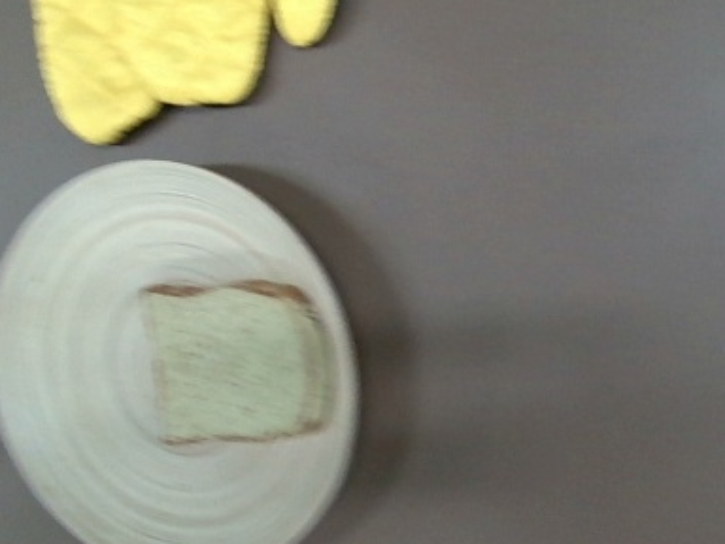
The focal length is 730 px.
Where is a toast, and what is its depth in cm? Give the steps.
Location: (240, 365)
Edges: (234, 286), (241, 441)
Size in pixels = sqrt((241 - 234)^2 + (441 - 286)^2) = 155 px
Actual size: about 11.1 cm
Distance from the camera = focal length * actual size / size in pixels = 730 * 11.1 / 155 = 52.3 cm
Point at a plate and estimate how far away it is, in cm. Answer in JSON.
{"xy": [78, 442], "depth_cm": 56.0}
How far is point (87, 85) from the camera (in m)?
0.522
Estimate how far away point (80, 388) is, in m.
0.559
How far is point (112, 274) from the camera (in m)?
0.538
